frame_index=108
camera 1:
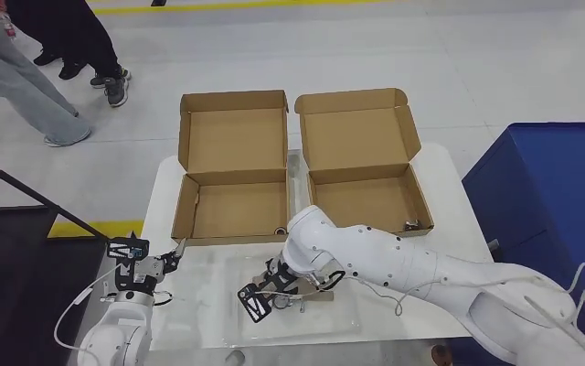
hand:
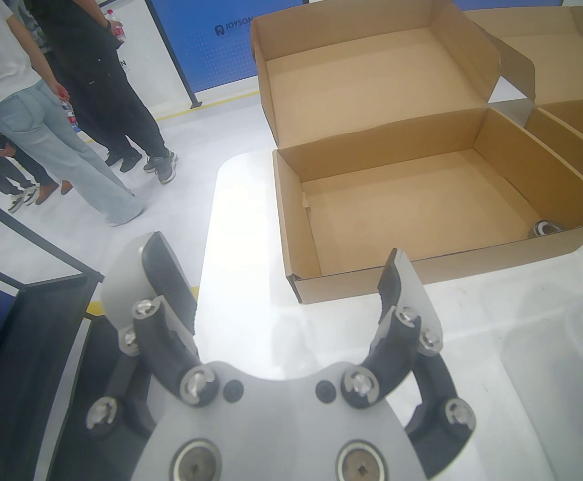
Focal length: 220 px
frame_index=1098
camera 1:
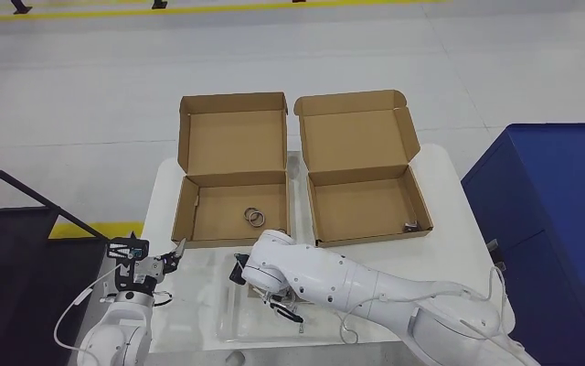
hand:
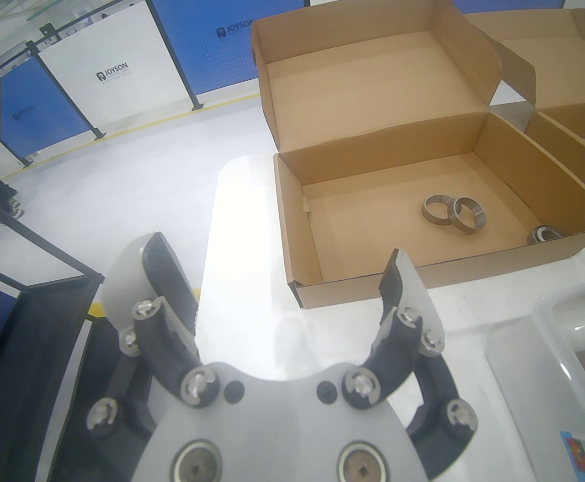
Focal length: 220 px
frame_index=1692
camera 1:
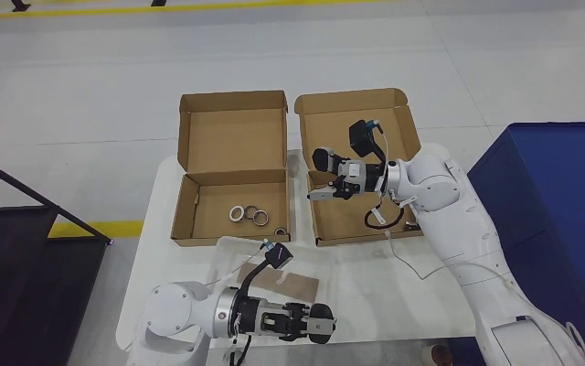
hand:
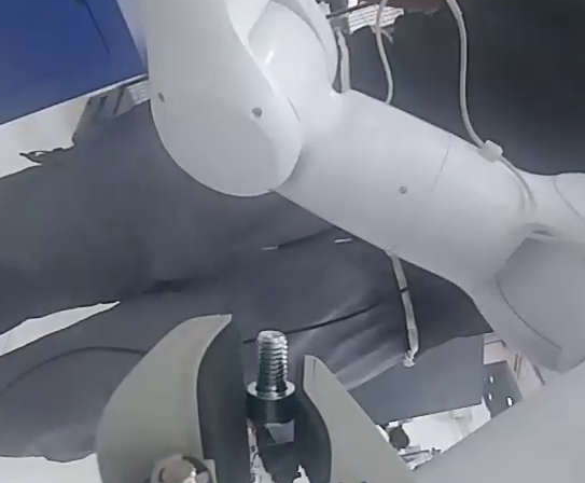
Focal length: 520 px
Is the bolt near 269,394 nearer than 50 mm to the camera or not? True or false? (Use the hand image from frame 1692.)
False

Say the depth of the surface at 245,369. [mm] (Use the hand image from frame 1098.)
225 mm

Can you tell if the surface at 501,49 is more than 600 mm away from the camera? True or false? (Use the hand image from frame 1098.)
False

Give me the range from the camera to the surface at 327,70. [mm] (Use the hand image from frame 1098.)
357 mm

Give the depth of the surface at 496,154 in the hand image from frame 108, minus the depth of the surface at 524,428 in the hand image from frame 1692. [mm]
41 mm

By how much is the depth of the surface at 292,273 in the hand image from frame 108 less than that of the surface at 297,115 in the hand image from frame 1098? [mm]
144 mm

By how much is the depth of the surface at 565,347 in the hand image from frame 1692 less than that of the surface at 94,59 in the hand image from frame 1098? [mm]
1782 mm

